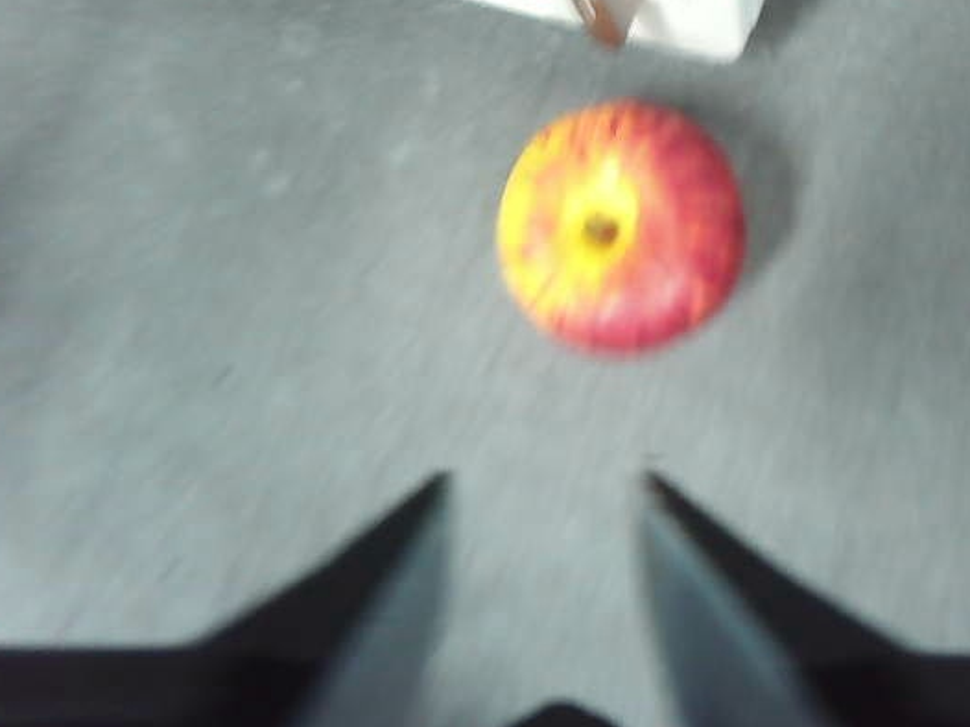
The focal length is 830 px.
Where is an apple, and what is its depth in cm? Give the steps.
Position in the image: (620, 226)
Edge pixels: (498, 257), (738, 197)
Span in the image = sqrt((738 - 498)**2 + (257 - 197)**2) = 247 px
Physical span ~ 7.2 cm
Distance from the camera = focal length * physical span / span in the image = 830 * 7.2 / 247 = 24.2 cm
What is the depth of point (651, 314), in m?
0.232
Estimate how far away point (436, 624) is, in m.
0.115
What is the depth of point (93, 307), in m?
0.337
